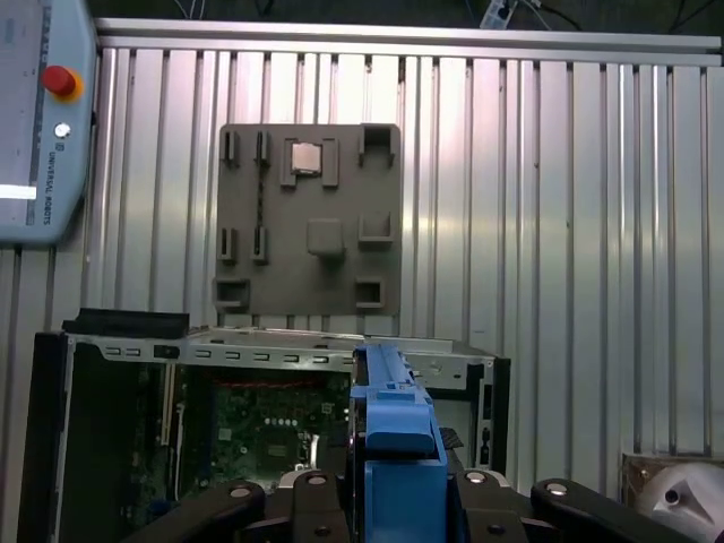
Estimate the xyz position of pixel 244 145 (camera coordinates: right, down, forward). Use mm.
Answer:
(-131, -150, 512)

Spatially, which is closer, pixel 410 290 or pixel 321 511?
pixel 321 511

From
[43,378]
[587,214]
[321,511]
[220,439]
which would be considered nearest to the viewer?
[321,511]

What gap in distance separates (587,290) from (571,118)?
204mm

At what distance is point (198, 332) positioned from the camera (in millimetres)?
417

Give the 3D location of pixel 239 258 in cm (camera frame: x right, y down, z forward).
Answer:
(-13.4, -2.0, 50.3)

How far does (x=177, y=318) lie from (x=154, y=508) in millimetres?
242

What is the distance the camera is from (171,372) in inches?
18.97

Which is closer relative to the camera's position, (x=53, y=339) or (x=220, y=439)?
(x=53, y=339)

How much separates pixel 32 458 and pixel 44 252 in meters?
0.274

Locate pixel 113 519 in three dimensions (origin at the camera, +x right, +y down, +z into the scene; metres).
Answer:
(-0.244, 0.242, 0.441)

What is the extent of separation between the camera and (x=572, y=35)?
53.0cm

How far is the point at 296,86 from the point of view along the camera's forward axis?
529mm

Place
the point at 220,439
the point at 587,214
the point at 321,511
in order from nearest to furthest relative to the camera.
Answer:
the point at 321,511 < the point at 220,439 < the point at 587,214

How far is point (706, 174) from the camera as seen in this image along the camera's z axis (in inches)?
20.67

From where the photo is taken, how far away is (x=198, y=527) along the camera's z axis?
9.5cm

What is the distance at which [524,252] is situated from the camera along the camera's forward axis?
51.8 cm

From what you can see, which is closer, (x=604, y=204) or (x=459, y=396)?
(x=459, y=396)

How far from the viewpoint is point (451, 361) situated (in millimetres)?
338

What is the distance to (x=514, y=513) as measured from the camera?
0.099 metres

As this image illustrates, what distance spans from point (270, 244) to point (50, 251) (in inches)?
10.21

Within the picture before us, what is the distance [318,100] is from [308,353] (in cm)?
32.8
